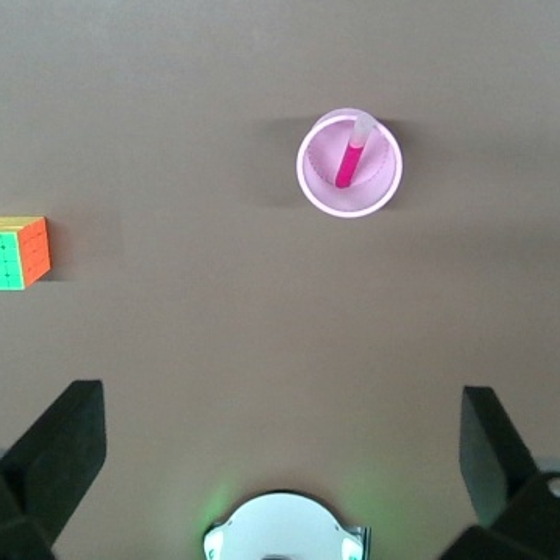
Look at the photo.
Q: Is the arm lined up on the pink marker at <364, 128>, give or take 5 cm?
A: no
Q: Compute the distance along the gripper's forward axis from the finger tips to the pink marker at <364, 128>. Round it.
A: 0.35 m
